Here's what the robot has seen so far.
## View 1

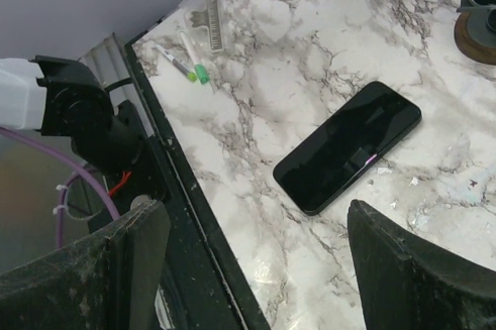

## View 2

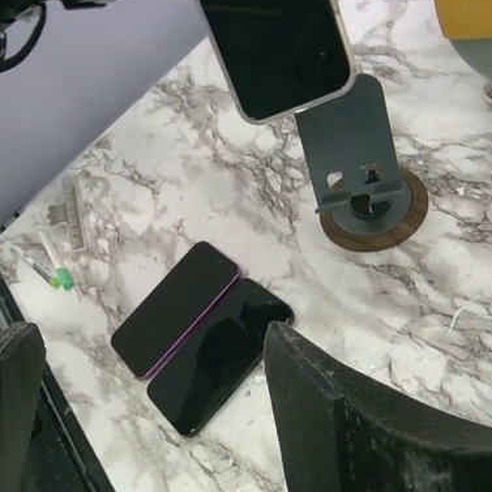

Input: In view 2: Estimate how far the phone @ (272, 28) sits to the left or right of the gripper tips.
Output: Right: 2.7 inches
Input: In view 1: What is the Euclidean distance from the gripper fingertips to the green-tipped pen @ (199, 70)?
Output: 16.5 inches
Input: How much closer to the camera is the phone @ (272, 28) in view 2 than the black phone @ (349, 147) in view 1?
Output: 2.9 inches
